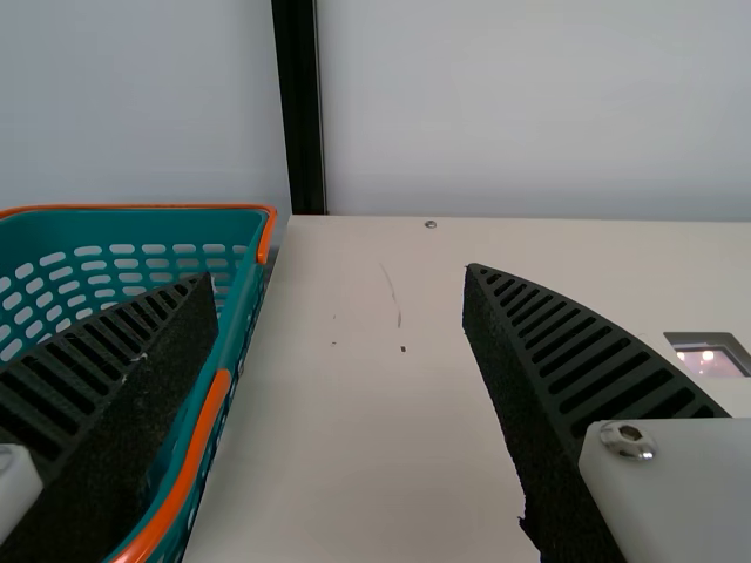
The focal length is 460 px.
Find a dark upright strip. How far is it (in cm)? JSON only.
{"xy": [300, 119], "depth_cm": 50.5}
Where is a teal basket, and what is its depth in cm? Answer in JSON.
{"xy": [197, 440], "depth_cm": 25.0}
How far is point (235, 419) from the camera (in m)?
0.343
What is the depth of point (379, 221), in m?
0.558
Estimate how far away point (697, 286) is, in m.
0.471
